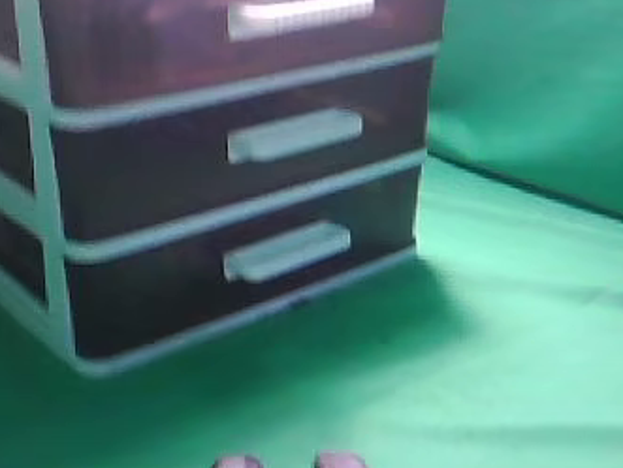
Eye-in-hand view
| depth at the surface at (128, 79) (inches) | 23.0 |
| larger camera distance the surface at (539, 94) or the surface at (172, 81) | surface at (539, 94) |
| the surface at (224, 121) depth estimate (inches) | 25.5 |
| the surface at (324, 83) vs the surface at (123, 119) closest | surface at (123, 119) |
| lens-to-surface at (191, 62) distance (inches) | 23.9 |
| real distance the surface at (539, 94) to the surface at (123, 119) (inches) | 20.2 |
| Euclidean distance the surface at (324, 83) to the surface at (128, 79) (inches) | 6.6 |
